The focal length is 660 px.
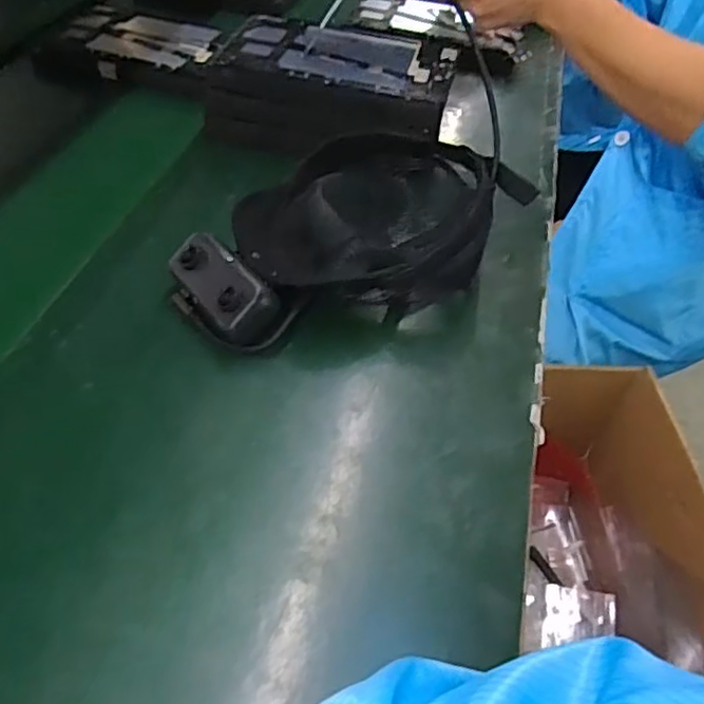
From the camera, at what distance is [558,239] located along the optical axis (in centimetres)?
92.6

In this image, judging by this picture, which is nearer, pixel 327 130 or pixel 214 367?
pixel 214 367

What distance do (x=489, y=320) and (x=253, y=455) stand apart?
0.775 feet

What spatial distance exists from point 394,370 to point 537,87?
57.2 centimetres

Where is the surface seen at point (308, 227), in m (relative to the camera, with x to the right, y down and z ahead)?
(-0.038, -0.109, 0.579)

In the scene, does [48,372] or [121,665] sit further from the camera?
[48,372]

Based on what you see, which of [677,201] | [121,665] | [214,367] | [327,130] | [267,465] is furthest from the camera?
[677,201]

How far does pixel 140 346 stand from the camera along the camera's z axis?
502mm

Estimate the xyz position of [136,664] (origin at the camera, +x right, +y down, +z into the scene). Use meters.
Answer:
(-0.116, 0.168, 0.356)

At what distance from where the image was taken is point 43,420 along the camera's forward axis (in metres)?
0.45

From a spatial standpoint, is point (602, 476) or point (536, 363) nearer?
point (536, 363)

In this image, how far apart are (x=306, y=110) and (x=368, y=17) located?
35.6 centimetres

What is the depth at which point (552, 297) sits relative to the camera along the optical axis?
34.97 inches

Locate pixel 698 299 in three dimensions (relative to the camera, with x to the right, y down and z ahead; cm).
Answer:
(44.0, -6.7, 84.7)

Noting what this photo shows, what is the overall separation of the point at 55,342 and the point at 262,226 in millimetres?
193

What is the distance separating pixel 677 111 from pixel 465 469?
0.44 metres

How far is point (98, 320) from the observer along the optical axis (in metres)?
0.52

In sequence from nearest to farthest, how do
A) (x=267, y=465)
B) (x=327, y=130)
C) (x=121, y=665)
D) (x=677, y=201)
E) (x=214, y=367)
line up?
(x=121, y=665) < (x=267, y=465) < (x=214, y=367) < (x=327, y=130) < (x=677, y=201)

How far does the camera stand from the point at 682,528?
695 mm

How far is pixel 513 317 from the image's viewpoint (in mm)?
567

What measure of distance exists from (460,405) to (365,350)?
8.9 centimetres

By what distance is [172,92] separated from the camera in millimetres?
780

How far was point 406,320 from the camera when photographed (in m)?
0.55
